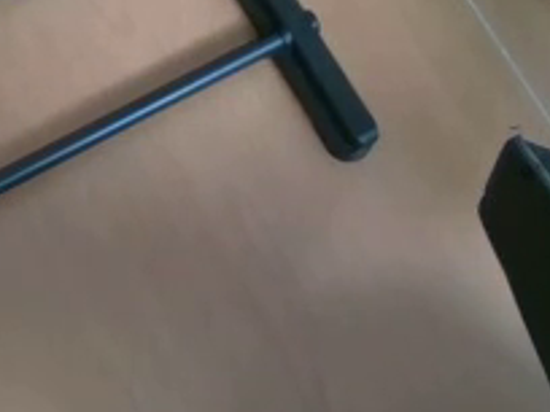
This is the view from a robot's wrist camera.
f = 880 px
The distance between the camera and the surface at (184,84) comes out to 776 mm.
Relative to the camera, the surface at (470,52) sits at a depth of 864 mm.
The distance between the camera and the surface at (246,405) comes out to 744 mm.
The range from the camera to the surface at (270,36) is 804 mm.
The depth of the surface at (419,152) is 831 mm.
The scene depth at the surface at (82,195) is 752 mm.
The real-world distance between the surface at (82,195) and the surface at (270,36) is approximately 220 mm.
